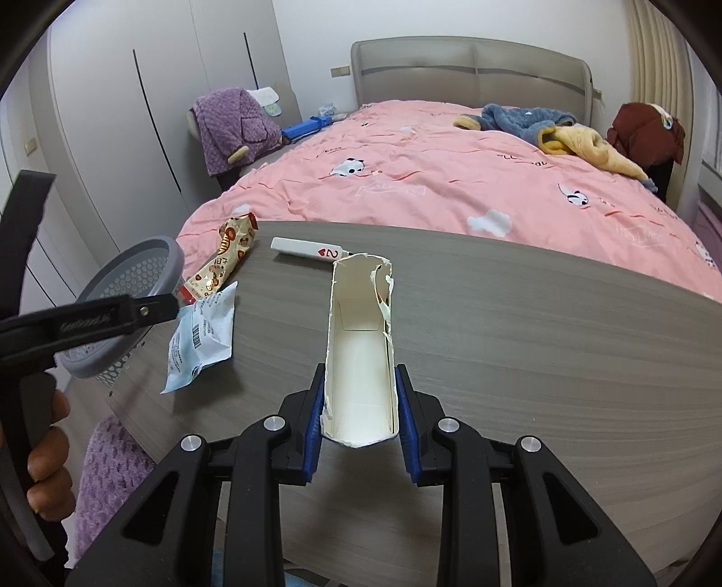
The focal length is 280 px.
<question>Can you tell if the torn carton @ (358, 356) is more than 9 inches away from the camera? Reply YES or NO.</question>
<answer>NO</answer>
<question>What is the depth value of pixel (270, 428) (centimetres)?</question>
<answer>About 7.4 centimetres from the camera.</answer>
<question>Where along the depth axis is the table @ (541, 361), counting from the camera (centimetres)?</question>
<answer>That's 16.6 centimetres.</answer>
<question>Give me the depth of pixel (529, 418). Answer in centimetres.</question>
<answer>Around 14.1 centimetres.</answer>
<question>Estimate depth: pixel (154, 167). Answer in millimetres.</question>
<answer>About 1039 millimetres.</answer>
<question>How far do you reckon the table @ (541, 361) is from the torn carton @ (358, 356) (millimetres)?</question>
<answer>It's about 146 millimetres.</answer>
